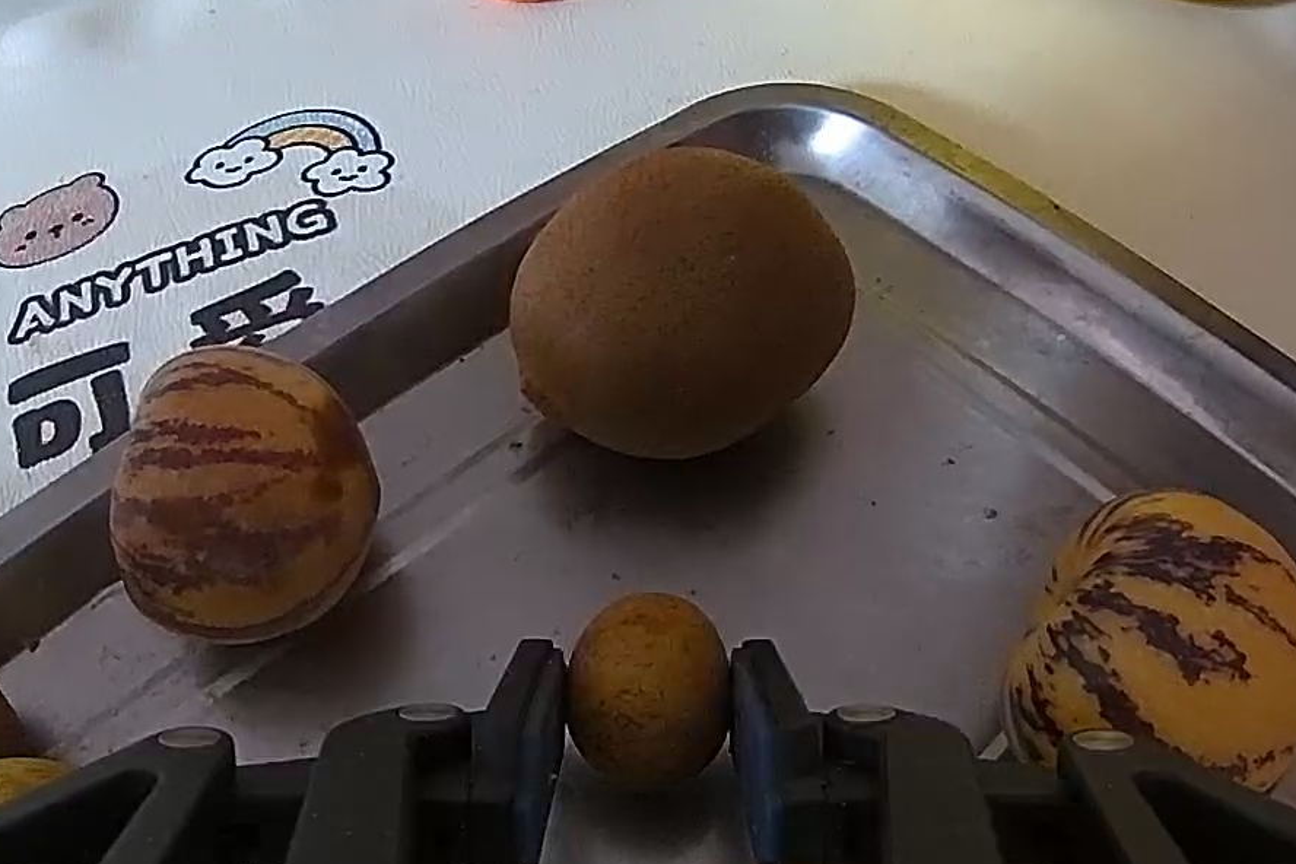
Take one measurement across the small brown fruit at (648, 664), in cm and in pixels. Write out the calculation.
Actual size: about 2.5 cm
Endpoints: (648, 593), (648, 793)
Size in pixels = 793 - 593 = 200 px
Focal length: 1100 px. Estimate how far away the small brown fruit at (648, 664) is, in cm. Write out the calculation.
Depth = focal length * actual size / size in pixels = 1100 * 2.5 / 200 = 13.8 cm
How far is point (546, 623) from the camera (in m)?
0.196
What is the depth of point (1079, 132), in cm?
28.9
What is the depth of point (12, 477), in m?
0.215
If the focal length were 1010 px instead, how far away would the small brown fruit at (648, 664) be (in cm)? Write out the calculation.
Depth = focal length * actual size / size in pixels = 1010 * 2.5 / 200 = 12.6 cm
